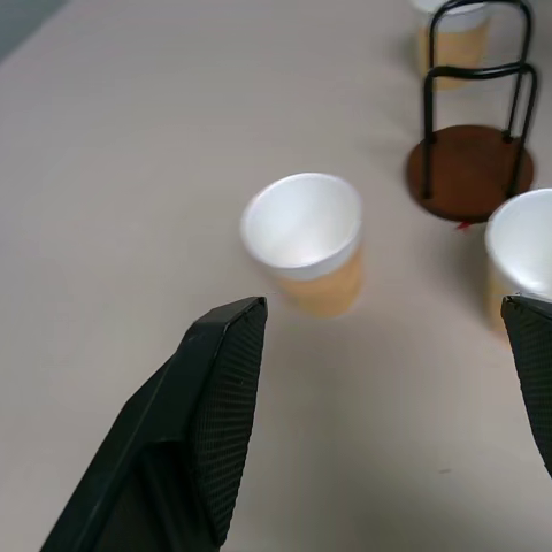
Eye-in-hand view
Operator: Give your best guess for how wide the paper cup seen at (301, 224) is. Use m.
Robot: 0.068 meters
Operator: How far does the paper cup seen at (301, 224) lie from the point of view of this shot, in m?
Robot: 0.306 meters
